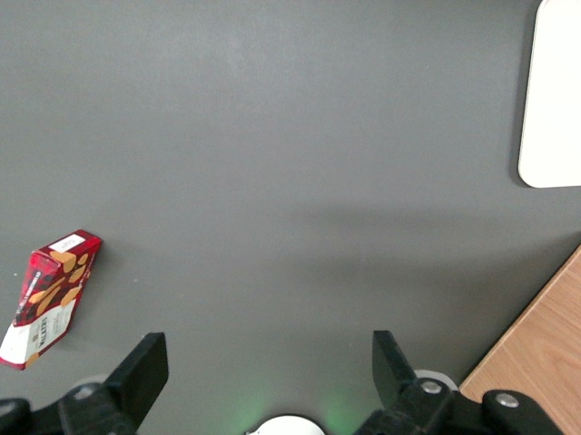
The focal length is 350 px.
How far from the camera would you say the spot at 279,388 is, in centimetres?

Close to 65.9cm.

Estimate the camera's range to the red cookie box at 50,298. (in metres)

Approximately 0.533m.

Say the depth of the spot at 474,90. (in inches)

It's about 19.5in away.

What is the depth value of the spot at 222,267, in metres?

0.590m from the camera.

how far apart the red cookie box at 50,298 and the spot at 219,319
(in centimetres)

Close to 26.1cm.

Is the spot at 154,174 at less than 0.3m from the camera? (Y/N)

N

